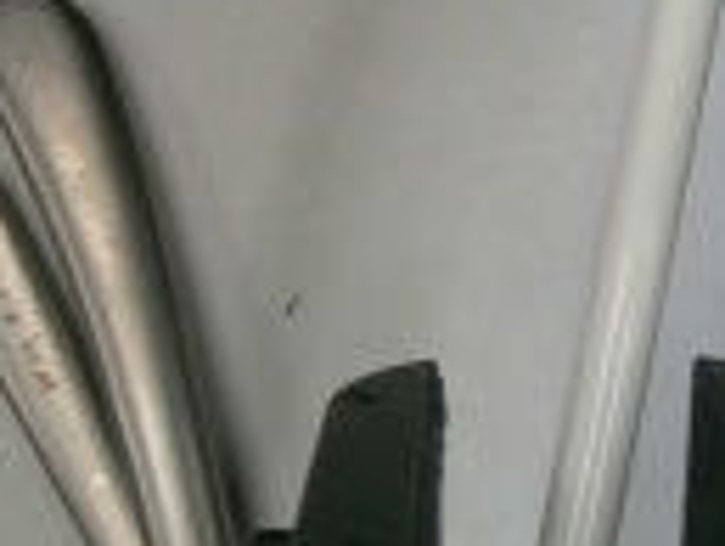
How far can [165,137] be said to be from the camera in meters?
0.18

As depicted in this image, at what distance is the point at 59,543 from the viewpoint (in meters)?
0.17

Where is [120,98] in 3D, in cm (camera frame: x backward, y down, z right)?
(-18.3, -2.5, -3.4)

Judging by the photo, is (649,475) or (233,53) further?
(233,53)

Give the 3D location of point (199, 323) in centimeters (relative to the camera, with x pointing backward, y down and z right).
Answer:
(-17.4, 0.7, -2.2)

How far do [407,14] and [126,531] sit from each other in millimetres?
84

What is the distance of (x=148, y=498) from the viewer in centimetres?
16.3

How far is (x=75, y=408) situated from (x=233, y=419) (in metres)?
0.02

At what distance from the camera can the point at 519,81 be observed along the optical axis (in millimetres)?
179

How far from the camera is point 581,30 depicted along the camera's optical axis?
0.18 meters

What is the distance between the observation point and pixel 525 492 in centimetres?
16.4

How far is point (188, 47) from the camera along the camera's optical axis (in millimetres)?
185

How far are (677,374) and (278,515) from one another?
0.06 m

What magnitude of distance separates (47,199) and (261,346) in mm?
36

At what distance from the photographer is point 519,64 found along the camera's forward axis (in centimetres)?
17.9
